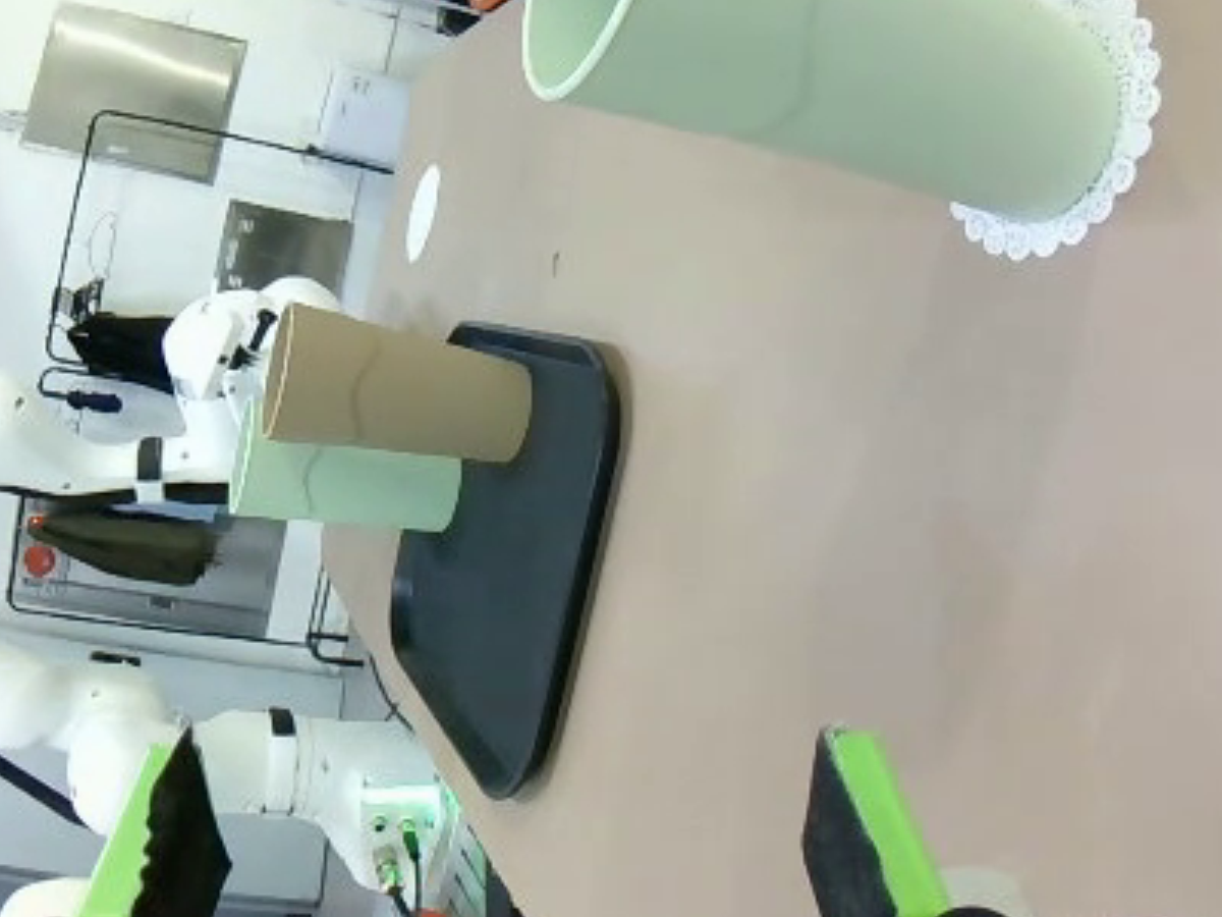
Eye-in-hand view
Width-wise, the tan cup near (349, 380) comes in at 72 millimeters.
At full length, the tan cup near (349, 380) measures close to 162 millimeters.
